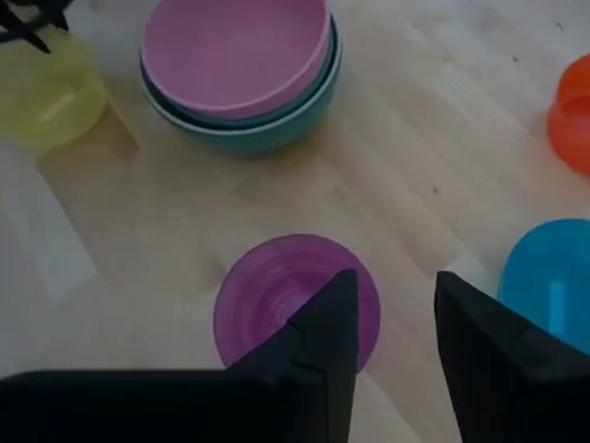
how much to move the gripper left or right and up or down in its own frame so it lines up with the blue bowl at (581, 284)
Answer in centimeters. Right by 17.8 cm; down by 11.1 cm.
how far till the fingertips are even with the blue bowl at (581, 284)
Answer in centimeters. Approx. 19.6 cm.
